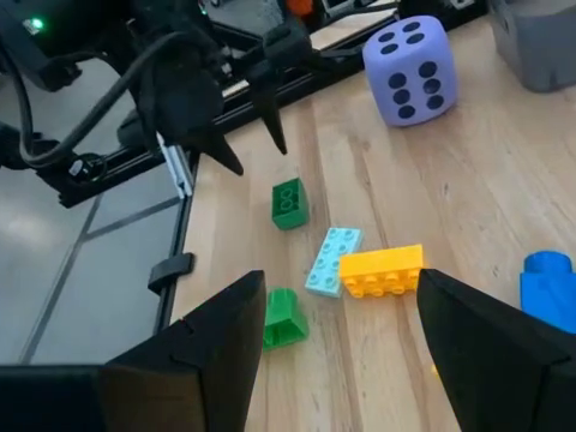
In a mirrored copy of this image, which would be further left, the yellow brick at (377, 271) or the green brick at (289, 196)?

The yellow brick

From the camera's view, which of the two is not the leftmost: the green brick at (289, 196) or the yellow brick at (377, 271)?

The yellow brick

